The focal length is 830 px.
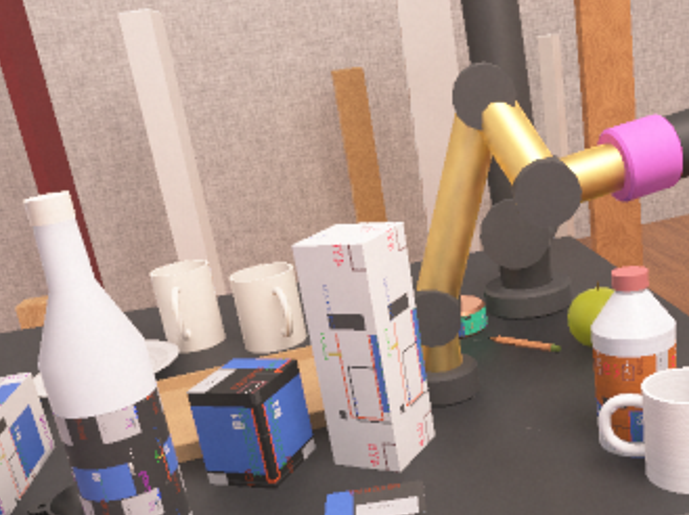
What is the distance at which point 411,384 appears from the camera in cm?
75.8

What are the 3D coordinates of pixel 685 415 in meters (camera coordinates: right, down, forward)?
(0.259, 0.119, 0.605)

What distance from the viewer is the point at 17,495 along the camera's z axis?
2.693 ft

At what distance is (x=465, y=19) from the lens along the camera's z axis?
1048 mm

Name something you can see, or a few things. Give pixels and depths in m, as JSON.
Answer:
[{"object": "bottle", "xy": [629, 348], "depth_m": 0.667}]

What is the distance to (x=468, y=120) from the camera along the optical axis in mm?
790

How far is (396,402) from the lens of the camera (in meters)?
0.735

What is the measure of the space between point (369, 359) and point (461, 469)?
131 millimetres

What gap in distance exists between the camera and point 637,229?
1.928m

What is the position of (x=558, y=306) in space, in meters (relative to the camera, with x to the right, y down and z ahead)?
(0.283, 0.065, 1.081)

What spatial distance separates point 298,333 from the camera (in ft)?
3.760

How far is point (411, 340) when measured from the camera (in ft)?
2.493
